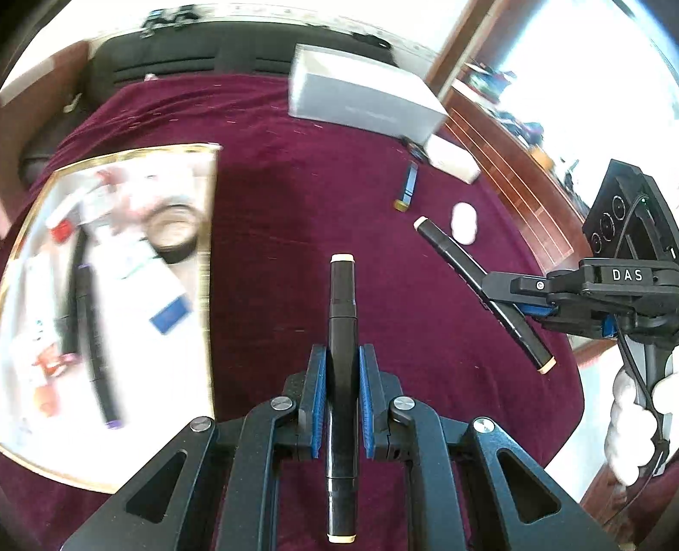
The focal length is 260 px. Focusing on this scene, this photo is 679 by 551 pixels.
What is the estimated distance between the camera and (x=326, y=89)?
1.220ft

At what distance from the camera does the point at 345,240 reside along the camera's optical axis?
312 mm

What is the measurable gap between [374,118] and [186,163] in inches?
14.03

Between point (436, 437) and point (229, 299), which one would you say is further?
point (229, 299)

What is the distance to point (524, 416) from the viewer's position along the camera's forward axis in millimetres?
257

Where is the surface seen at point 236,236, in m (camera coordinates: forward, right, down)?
(0.267, -0.111, -0.043)

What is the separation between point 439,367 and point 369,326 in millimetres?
91

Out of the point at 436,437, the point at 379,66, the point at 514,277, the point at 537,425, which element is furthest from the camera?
the point at 379,66

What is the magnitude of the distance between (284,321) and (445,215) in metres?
0.33

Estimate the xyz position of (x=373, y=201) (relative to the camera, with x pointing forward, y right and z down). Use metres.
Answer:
(0.372, 0.050, -0.109)

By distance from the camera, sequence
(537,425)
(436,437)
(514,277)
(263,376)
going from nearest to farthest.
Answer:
(436,437) → (514,277) → (263,376) → (537,425)

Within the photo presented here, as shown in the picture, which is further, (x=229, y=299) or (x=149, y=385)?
(x=229, y=299)

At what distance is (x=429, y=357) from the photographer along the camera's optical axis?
0.26m

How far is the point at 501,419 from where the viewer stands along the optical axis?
24.7 centimetres

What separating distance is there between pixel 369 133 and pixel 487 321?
419 millimetres

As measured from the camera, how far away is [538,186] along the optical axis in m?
0.74

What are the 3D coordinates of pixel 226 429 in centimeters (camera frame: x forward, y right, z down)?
(7.0, -3.7, 5.0)

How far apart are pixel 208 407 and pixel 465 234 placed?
0.38m

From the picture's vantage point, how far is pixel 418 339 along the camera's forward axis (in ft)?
0.89

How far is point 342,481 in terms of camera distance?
0.265 feet

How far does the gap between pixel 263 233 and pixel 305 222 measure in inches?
2.12

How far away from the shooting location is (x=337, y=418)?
0.320ft
